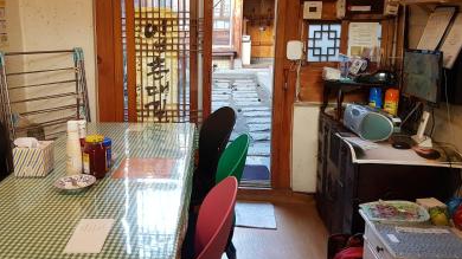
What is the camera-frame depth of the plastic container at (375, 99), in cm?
272.9
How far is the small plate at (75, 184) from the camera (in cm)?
159.3
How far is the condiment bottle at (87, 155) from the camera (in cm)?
168.1
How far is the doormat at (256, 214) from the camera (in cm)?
292.0
